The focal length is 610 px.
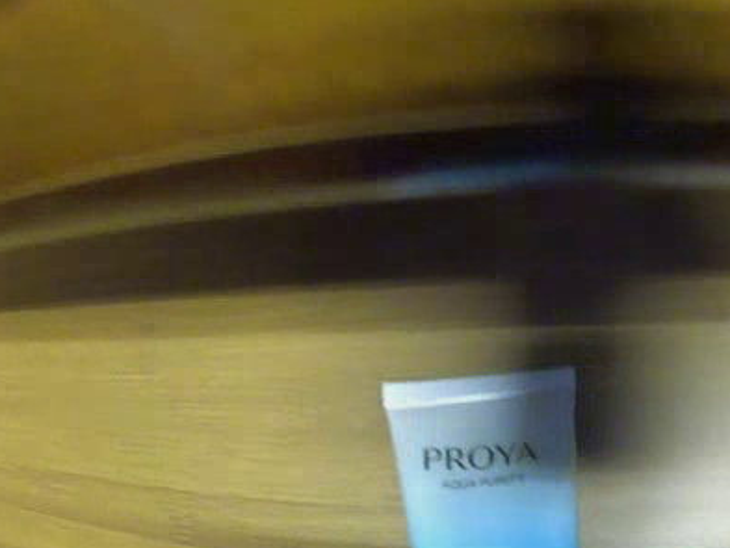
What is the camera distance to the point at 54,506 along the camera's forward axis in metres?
0.177

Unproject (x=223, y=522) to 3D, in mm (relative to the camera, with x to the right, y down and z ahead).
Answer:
(-43, 75, 152)

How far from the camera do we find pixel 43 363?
0.193 meters

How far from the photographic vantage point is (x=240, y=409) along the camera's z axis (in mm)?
157

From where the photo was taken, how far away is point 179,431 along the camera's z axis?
16.4cm

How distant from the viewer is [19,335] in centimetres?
20.0

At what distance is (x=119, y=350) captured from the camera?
0.178m

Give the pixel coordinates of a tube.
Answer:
(498, 547)

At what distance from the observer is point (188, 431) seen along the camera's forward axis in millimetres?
162

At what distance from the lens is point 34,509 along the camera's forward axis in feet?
0.592
